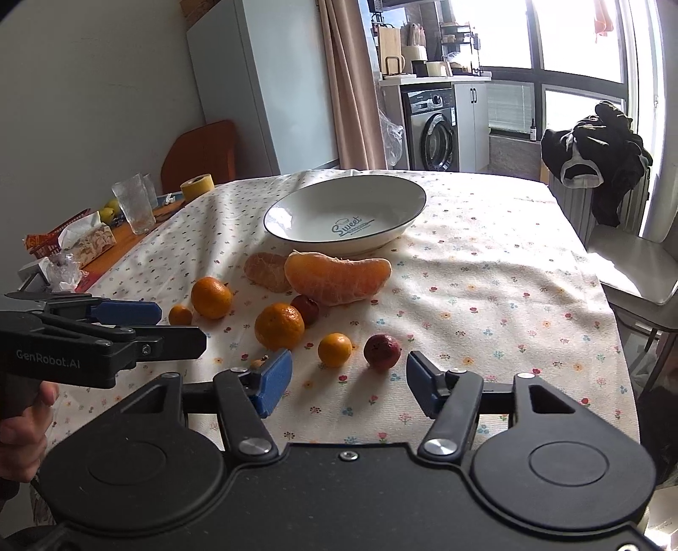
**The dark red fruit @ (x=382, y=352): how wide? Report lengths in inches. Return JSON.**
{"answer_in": 1.0}

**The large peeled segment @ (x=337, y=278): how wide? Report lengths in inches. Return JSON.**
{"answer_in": 1.7}

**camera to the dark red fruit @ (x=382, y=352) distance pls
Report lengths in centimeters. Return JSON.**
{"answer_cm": 21.4}

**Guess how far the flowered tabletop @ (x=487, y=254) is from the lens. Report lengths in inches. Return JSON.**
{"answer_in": 12.3}

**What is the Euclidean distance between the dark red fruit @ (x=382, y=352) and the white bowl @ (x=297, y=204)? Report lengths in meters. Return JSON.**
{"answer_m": 0.297}

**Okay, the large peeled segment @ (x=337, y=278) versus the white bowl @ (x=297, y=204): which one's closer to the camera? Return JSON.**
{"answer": "large peeled segment"}

